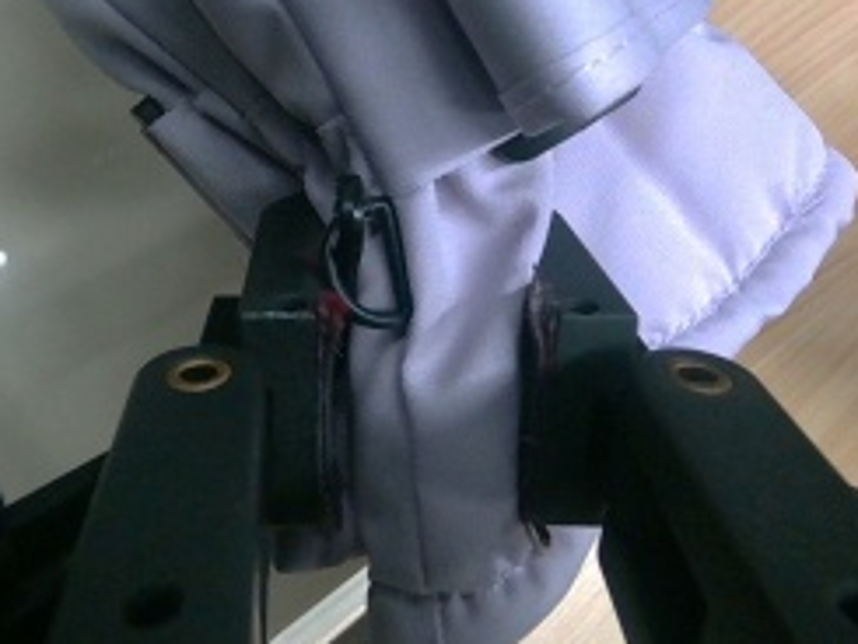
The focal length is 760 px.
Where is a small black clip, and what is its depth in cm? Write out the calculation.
Position in the image: (365, 215)
Edges: (350, 175), (375, 327)
Size in pixels = √((375 - 350)² + (327 - 175)²) = 154 px
Physical size ≈ 1.8 cm
Depth = focal length · physical size / size in pixels = 760 · 1.8 / 154 = 8.9 cm
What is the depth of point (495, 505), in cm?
8.4
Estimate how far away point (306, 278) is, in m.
0.085
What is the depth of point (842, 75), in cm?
33.9
